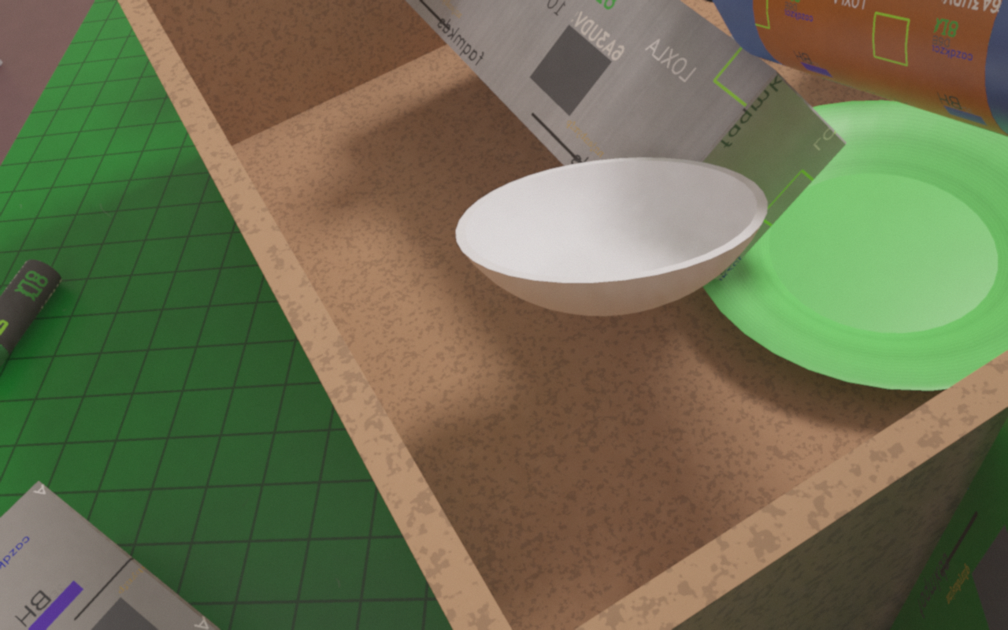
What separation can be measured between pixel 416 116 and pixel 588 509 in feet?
0.828

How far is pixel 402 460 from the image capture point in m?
0.153

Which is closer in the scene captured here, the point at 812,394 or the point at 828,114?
the point at 812,394

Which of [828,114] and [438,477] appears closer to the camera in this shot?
[438,477]

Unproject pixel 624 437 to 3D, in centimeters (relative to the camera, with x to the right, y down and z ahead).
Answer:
(4.6, 4.7, 33.8)

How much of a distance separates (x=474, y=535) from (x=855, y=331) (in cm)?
16.8

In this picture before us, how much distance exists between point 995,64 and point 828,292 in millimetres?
173

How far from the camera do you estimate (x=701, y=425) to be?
0.336 m

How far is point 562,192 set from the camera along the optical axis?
12.04 inches

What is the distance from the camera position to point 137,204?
0.476 metres

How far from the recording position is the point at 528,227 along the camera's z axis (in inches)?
11.72

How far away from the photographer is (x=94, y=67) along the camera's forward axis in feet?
1.868

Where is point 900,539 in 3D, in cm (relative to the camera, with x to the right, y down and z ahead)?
(7.5, 4.3, 16.5)

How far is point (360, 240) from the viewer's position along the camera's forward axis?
1.402ft

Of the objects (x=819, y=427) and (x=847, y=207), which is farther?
(x=847, y=207)

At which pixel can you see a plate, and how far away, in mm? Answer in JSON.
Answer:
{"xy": [886, 254], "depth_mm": 367}

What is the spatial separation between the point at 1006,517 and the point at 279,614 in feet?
0.834

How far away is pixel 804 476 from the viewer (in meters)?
0.317
